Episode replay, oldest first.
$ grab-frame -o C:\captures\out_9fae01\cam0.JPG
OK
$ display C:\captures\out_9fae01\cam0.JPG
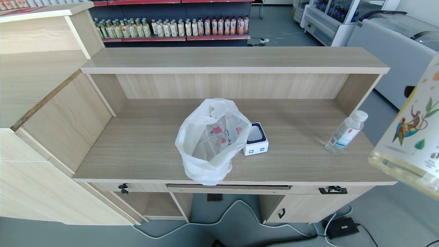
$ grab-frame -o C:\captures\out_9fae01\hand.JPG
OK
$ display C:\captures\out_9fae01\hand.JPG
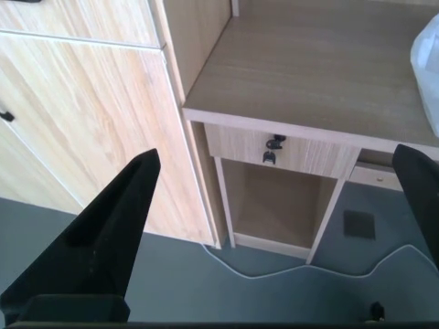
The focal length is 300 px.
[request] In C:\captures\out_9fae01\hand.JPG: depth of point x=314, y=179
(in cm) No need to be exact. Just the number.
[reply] 111
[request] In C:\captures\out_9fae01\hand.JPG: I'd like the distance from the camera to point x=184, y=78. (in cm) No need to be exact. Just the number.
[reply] 54
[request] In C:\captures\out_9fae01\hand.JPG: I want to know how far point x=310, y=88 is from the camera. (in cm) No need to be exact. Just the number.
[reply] 55
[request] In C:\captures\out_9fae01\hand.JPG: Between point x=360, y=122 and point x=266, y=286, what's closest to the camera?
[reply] point x=360, y=122
